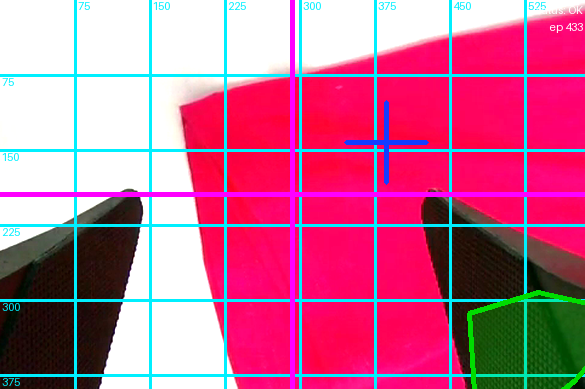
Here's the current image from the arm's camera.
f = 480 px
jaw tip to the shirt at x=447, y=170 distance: 12.7 cm
